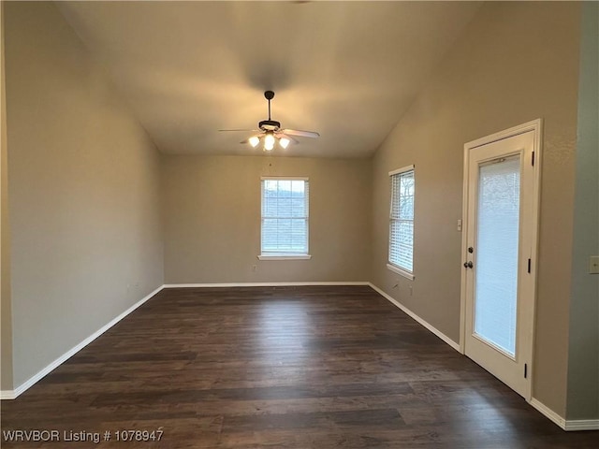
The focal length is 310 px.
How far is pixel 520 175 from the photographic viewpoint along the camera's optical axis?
2463 millimetres

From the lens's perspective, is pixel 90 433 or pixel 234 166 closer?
pixel 90 433

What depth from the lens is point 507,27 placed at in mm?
2588

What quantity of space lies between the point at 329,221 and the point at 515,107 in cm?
403

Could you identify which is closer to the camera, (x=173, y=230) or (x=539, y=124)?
(x=539, y=124)

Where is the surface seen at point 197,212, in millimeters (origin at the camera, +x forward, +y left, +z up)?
(6031, 1987, 227)

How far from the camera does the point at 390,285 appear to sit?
5.21m

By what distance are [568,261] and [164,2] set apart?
3915mm

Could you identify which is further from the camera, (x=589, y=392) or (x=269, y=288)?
(x=269, y=288)

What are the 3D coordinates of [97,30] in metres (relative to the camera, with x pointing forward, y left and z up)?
(3.13, 2.03, 1.96)

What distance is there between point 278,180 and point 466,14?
3.97 meters

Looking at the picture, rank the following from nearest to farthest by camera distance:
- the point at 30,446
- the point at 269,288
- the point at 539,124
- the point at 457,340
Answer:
1. the point at 30,446
2. the point at 539,124
3. the point at 457,340
4. the point at 269,288

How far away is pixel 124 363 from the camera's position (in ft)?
9.80

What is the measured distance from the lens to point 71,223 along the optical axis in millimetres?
3135

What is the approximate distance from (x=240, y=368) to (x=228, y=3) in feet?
11.1

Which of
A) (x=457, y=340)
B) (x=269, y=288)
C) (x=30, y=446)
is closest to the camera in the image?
(x=30, y=446)

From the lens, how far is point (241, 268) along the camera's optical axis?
615cm

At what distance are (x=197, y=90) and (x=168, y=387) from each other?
11.3 feet

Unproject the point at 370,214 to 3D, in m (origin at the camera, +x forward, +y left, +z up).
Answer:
(6.32, -1.44, 0.20)

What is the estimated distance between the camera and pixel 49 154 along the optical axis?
110 inches

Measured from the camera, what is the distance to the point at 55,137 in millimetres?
2875

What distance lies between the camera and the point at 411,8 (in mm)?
2926

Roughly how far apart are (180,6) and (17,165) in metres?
1.99
